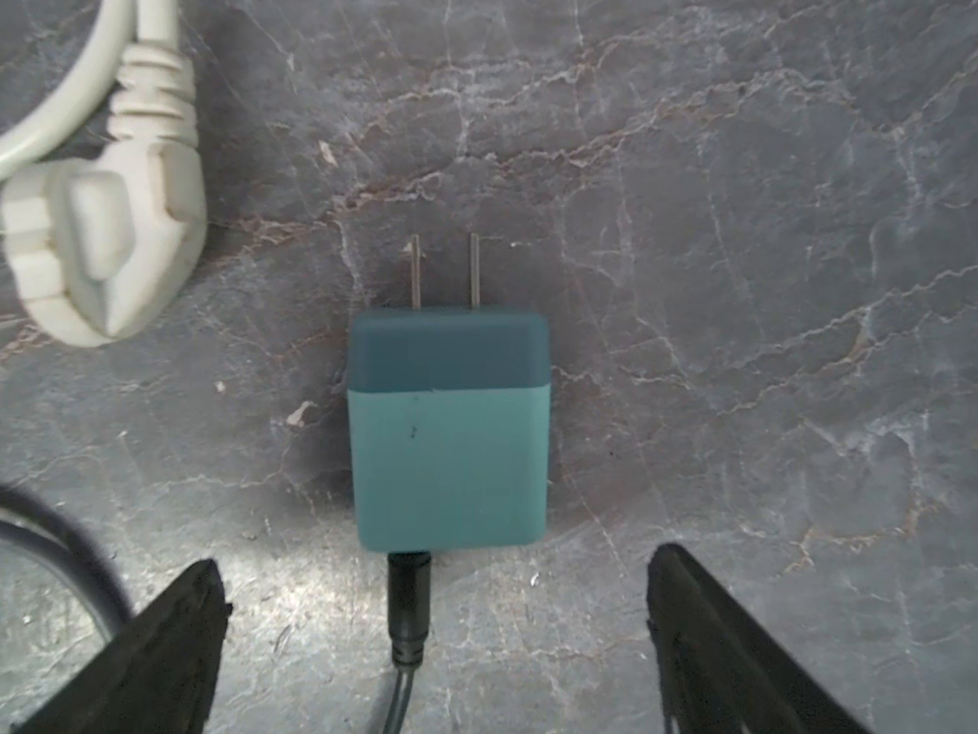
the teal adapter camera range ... 10 cm
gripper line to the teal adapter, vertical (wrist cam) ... 3 cm up
